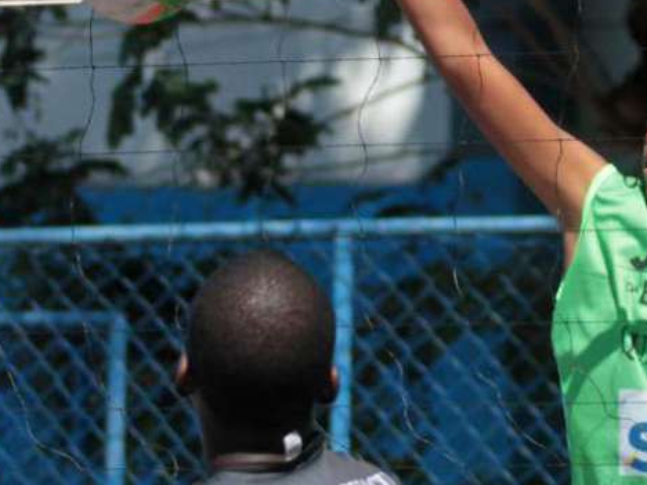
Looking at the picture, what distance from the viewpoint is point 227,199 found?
57.0 feet

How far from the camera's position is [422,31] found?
355 inches

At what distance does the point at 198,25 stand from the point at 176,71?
2.99 metres

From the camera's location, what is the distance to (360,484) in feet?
19.6

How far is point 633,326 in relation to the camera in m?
8.74

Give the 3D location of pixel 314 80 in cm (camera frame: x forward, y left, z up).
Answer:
(1525, 3, 52)

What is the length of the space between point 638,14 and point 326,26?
99cm

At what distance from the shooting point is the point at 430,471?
13.6m

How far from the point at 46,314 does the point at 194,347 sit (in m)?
7.75

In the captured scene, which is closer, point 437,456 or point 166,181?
point 437,456

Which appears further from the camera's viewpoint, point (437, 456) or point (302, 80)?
point (302, 80)

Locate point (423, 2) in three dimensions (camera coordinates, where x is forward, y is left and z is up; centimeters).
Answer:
(907, -19, 46)

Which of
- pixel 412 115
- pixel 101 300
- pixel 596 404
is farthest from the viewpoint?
pixel 412 115

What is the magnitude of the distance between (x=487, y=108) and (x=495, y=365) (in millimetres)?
4922

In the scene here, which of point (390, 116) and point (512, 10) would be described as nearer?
point (512, 10)

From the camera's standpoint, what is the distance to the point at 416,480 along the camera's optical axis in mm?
13555

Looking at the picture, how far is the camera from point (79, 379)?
45.7 feet

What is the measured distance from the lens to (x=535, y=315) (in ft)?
43.9

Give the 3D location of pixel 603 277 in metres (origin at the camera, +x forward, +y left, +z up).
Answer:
(8.79, -0.52, -0.06)

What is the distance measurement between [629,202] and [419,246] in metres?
5.37

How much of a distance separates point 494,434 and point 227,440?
8480 millimetres

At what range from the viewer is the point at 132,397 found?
45.3 ft

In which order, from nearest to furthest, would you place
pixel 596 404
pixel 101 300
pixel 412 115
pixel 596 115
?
1. pixel 596 404
2. pixel 101 300
3. pixel 596 115
4. pixel 412 115
